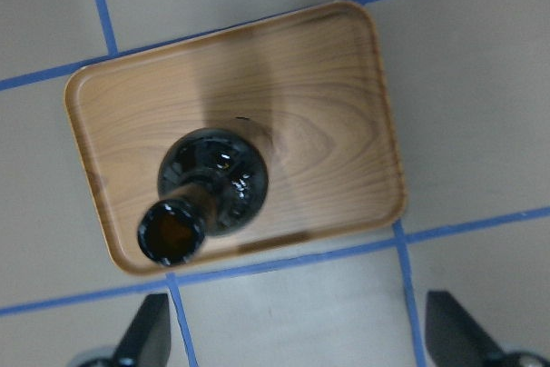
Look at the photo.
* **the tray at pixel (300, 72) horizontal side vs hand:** right
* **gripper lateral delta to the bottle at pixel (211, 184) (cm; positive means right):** -4.0
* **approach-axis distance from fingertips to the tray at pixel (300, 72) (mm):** 257
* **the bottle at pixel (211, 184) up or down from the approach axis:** up
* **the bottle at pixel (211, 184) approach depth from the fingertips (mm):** 70
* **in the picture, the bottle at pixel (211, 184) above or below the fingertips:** above
